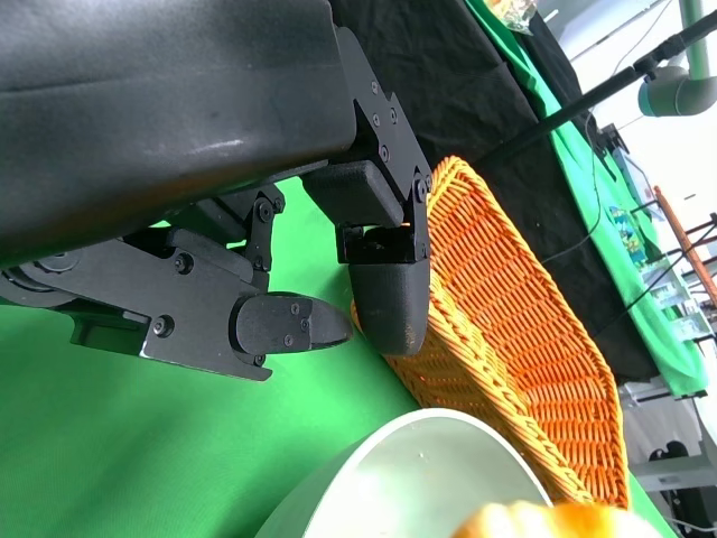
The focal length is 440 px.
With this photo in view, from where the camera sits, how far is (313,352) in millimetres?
290

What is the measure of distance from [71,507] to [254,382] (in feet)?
0.327

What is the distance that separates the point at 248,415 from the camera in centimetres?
23.8

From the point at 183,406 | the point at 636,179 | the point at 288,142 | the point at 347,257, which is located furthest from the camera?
the point at 636,179

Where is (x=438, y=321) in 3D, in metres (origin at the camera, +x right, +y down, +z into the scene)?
(0.041, 0.029, 0.252)

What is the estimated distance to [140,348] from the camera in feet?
0.265

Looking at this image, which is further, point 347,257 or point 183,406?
point 183,406

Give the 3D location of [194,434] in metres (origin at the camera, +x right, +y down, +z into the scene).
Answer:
(-0.084, 0.080, 0.213)

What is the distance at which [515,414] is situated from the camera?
0.268 m

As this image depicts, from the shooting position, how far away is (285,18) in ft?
0.229

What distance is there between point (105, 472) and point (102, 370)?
43 mm

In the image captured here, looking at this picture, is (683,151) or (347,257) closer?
(347,257)

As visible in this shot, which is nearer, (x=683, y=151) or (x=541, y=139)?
(x=541, y=139)

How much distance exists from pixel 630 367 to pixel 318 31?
105.4 cm

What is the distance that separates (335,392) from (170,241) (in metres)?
0.219

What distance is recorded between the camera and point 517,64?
2.430 feet

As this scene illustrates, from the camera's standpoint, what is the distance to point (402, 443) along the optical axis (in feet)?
0.761

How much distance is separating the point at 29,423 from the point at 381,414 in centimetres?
20.3

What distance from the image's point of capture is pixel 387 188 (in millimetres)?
116

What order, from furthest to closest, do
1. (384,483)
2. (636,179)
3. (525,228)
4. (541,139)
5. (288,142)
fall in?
1. (636,179)
2. (525,228)
3. (541,139)
4. (384,483)
5. (288,142)

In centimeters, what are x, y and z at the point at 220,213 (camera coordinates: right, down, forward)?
(-3.8, -1.5, 11.5)

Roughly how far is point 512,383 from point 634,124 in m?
1.642

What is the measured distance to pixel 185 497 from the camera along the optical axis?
0.199 metres
